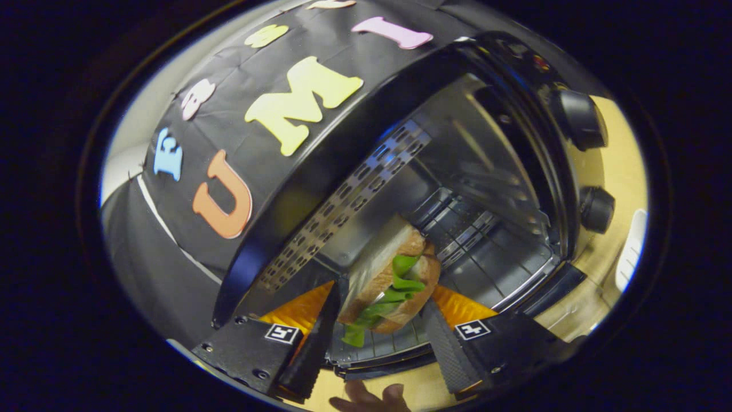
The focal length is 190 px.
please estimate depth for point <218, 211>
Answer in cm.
About 50.5 cm from the camera.
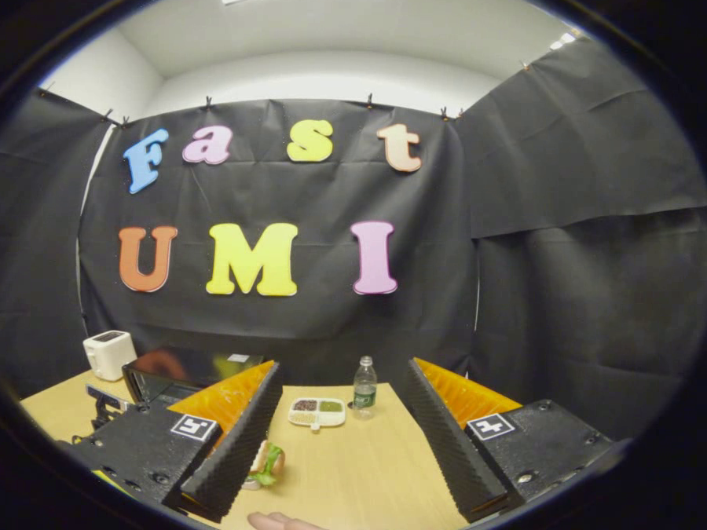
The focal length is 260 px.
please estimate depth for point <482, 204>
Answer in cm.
About 95.3 cm from the camera.
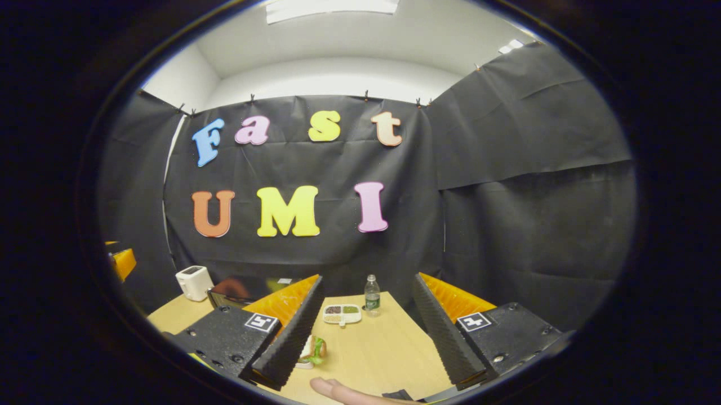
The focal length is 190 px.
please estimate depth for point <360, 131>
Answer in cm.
About 103.5 cm from the camera.
